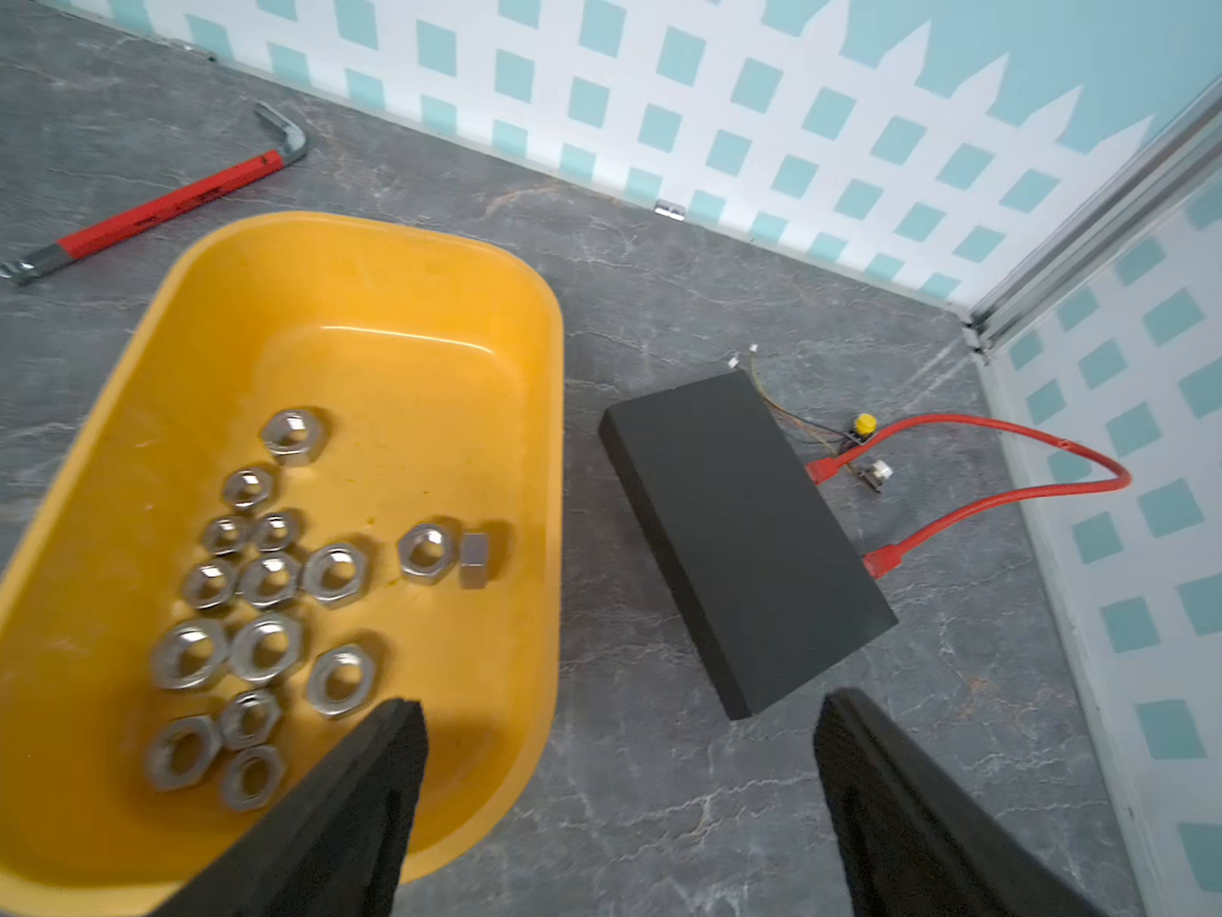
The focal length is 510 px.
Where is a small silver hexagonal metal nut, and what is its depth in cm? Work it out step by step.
Pixel: (425, 549)
Endpoints: (419, 524), (434, 583)
Span in the image = √((434 - 419)² + (583 - 524)²) = 61 px
True span ≈ 2.7 cm
Distance = focal length × true span / span in the image = 510 × 2.7 / 61 = 22.6 cm
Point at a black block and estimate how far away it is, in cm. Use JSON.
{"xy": [777, 597], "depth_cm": 25.8}
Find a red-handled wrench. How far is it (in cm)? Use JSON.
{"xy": [89, 240], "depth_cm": 27.6}
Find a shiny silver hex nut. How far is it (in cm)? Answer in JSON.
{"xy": [191, 737], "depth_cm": 19.1}
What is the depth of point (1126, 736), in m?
0.345
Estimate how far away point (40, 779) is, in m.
0.148
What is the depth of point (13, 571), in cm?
15.1
